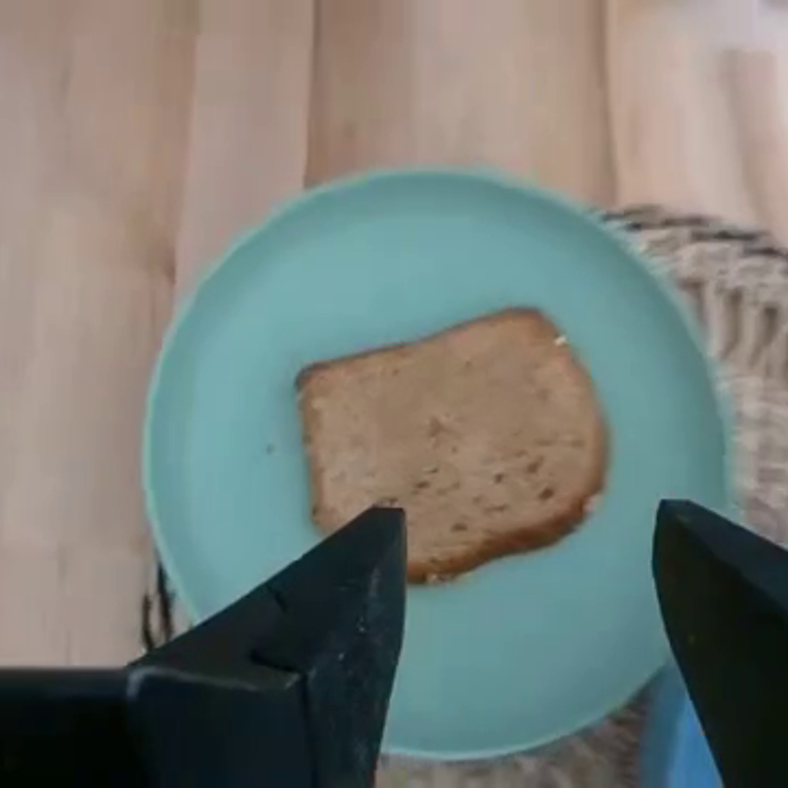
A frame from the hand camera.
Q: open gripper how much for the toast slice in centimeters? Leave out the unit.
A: 11
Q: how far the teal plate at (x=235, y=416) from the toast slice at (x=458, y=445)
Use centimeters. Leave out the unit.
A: 7
